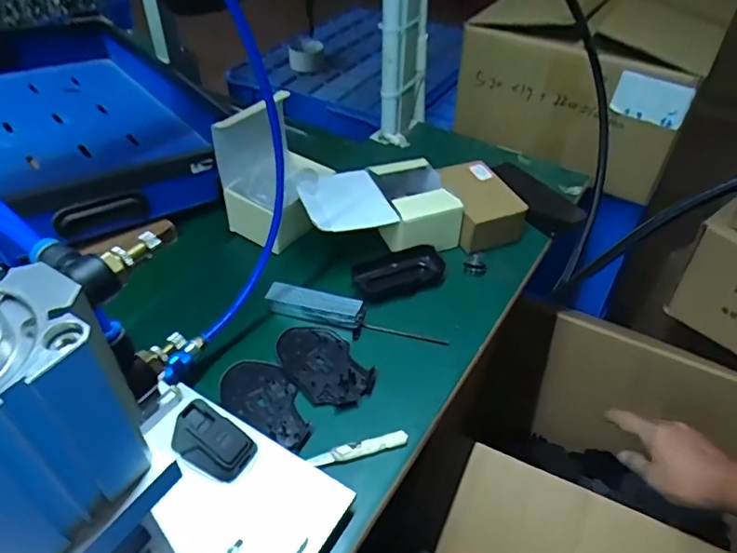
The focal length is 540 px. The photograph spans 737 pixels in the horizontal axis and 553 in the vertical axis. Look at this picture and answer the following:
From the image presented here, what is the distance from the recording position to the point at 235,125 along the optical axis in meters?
0.624

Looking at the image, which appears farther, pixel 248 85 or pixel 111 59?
pixel 248 85

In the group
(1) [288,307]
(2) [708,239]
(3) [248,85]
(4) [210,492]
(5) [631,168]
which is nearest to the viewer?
(4) [210,492]

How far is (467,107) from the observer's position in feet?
3.287

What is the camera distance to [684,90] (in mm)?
744

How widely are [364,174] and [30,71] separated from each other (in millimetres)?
773

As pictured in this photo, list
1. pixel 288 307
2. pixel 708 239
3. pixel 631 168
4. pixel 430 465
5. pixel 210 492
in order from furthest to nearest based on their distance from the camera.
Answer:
pixel 708 239, pixel 631 168, pixel 430 465, pixel 288 307, pixel 210 492

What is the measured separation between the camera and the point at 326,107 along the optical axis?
44.52 inches

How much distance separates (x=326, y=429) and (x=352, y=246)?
251mm

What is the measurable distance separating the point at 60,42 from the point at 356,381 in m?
0.959

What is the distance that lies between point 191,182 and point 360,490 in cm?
44.3

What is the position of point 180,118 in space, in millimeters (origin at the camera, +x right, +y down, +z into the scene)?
(-322, -271, 933)

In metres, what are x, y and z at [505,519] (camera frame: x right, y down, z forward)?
(0.164, 0.290, 0.651)

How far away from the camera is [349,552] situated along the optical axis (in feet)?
1.488

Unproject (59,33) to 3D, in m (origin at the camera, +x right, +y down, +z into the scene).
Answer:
(-0.603, -0.475, 1.060)

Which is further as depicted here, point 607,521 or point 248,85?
point 248,85

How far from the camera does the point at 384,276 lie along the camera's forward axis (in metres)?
0.662

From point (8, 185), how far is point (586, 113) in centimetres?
85.3

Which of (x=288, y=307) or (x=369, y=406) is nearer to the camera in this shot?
(x=369, y=406)

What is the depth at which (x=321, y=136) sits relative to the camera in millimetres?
955

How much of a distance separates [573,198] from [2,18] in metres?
1.986

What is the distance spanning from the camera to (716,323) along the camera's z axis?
3.433ft

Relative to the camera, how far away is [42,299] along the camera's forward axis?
0.169 m
